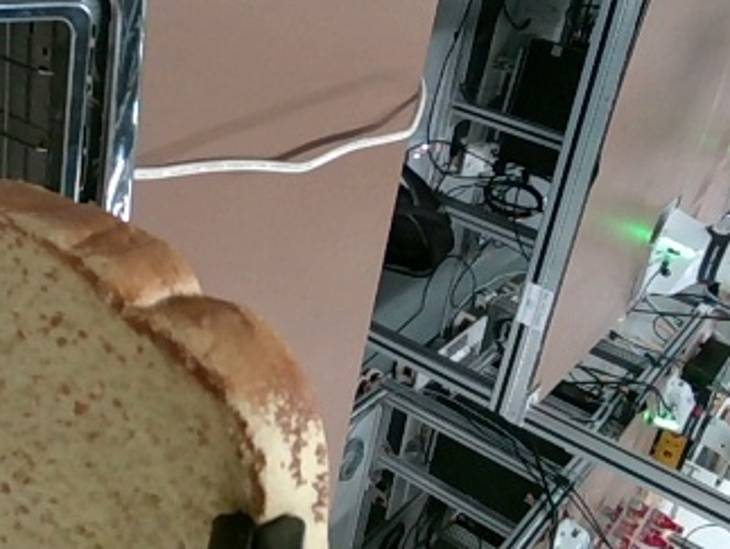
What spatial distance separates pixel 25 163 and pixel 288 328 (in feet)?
1.707

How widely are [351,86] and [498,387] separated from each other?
1.024 metres

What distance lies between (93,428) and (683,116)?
1.782 metres

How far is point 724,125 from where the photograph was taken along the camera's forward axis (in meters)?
2.176

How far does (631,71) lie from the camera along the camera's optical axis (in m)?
1.368

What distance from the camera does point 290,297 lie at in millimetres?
758

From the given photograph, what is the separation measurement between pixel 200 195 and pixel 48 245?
44.2 cm

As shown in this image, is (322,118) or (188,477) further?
(322,118)

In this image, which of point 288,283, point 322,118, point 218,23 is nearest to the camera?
point 218,23

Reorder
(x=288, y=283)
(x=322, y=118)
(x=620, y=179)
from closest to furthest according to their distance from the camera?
(x=322, y=118), (x=288, y=283), (x=620, y=179)

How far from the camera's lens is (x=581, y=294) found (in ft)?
5.397

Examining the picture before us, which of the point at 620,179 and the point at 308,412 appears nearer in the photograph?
the point at 308,412

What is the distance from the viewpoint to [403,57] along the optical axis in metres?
0.763

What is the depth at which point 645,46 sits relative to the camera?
1383 millimetres

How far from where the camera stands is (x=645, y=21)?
133.6 centimetres

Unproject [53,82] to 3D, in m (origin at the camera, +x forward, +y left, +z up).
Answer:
(0.250, 0.092, 0.056)

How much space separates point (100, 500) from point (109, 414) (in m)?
0.020

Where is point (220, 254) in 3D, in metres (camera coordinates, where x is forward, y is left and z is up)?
(0.652, 0.109, 0.016)

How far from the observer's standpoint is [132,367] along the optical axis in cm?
16.1

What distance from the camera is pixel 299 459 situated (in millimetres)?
156

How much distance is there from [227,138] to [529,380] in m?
1.101

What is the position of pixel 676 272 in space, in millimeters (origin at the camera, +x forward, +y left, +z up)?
(2036, -709, 7)
